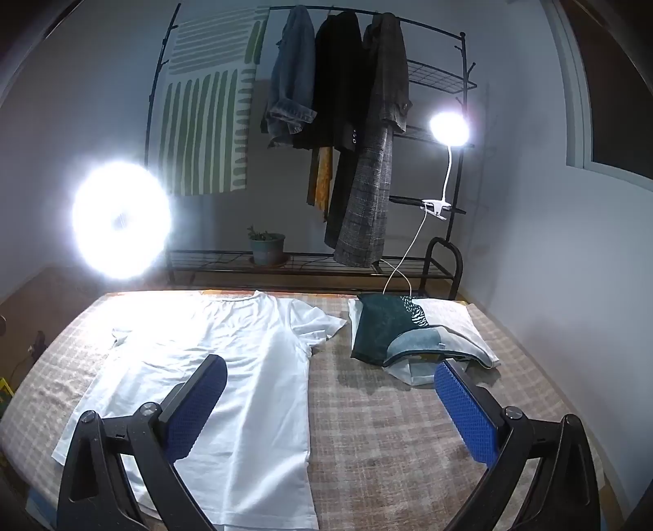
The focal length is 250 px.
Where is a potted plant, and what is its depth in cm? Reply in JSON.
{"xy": [266, 244], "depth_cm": 99.8}
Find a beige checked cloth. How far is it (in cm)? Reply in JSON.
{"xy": [391, 461], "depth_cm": 26.2}
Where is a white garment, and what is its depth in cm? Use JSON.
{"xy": [243, 471], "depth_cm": 23.1}
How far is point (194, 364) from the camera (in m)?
0.386
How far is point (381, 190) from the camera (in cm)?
78.2
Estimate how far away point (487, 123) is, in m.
1.038
